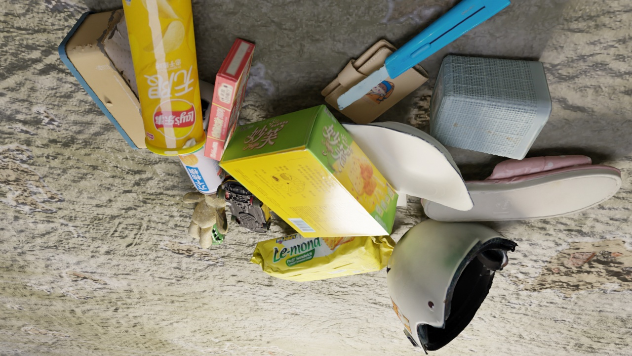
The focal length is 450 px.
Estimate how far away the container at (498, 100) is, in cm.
53.3
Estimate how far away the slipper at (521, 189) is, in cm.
67.2
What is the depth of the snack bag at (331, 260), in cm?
84.3
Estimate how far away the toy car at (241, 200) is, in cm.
72.4
